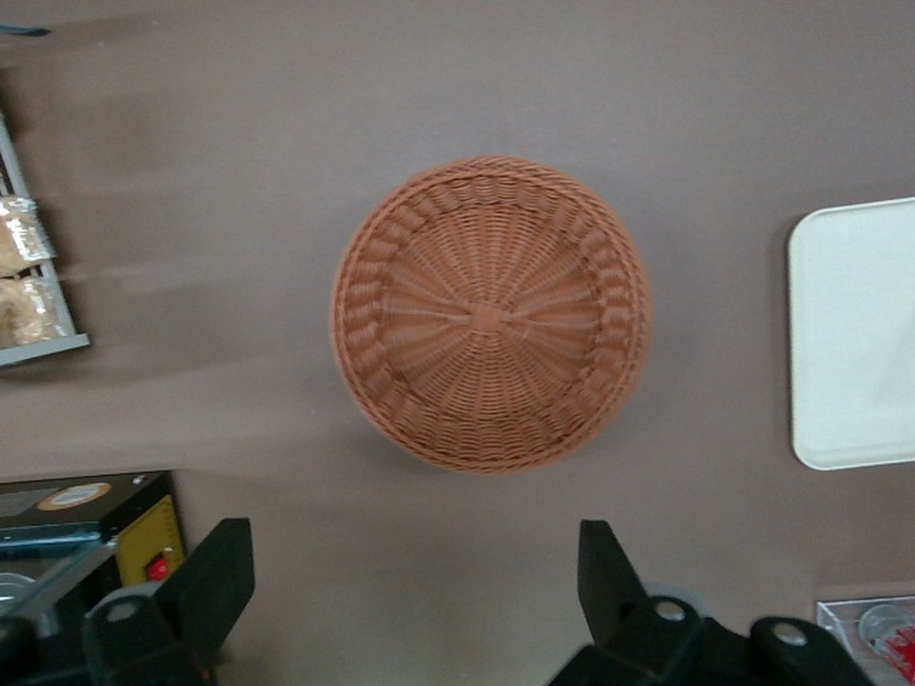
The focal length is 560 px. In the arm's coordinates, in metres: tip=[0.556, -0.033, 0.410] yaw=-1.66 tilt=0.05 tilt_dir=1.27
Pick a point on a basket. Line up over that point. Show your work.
Basket: at (492, 315)
Where the gripper would land: (467, 341)
Offset right in the picture ≈ 0.025 m
Offset up in the picture ≈ 0.026 m
Picture right, in the arm's axes = (cos(yaw), sin(yaw)) = (cos(-1.66), sin(-1.66)) = (-0.089, -0.996)
Picture up, in the arm's axes = (-sin(yaw), cos(yaw)) = (0.996, -0.089)
Move = offset right × picture right + offset up × picture up = 0.025 × (-0.089, -0.996) + 0.026 × (0.996, -0.089) = (0.024, -0.027) m
New position = tip + move = (0.556, -0.033) + (0.024, -0.027) = (0.580, -0.060) m
Distance to move = √(0.024² + (-0.027)²) = 0.036 m
Lined up to begin with (within 0.02 m)? 0.036 ≥ 0.02, so no
